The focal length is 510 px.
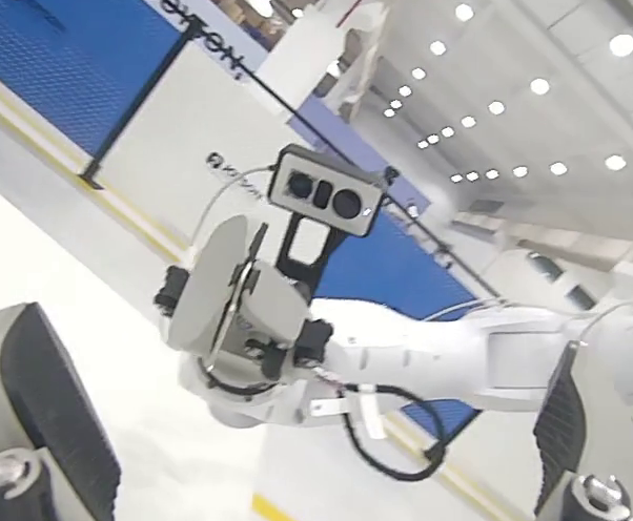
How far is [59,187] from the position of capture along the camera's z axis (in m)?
2.861

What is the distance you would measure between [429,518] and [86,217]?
8.488 ft

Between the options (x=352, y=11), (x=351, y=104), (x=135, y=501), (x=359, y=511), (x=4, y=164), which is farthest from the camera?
(x=351, y=104)

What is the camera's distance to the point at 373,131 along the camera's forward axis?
7161mm

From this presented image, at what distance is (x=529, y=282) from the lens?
6.610 metres

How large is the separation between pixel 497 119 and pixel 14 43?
5.759 meters

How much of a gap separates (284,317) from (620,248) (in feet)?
24.559

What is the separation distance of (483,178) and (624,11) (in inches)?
110.96

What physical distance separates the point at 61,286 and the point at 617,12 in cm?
563.7

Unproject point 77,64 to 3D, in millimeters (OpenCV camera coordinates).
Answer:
(-1442, -1177, 3168)

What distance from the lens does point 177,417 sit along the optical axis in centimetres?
54.9

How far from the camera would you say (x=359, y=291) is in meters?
3.277

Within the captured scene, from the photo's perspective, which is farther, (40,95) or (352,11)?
(352,11)

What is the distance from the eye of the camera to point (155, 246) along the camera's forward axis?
10.632 feet

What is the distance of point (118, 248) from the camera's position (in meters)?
2.807

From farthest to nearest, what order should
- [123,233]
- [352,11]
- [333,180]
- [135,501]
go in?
[352,11], [123,233], [135,501], [333,180]

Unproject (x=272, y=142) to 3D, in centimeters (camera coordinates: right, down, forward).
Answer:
(-26.9, -72.8, 324.5)

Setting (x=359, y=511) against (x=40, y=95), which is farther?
(x=40, y=95)

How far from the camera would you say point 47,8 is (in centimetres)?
311.0

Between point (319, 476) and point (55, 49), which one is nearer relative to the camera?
point (319, 476)

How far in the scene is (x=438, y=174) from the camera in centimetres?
726.1

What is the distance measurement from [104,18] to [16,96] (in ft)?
2.408

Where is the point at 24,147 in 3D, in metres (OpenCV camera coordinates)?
(-1.664, -0.643, 2.947)
